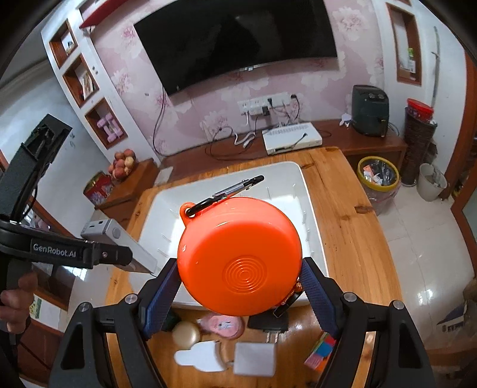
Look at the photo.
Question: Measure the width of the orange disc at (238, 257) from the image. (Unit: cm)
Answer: Close to 7cm.

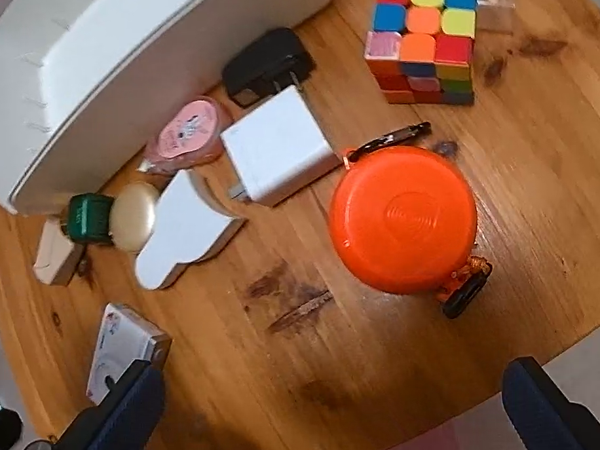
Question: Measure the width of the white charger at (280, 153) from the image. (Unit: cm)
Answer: Close to 6cm.

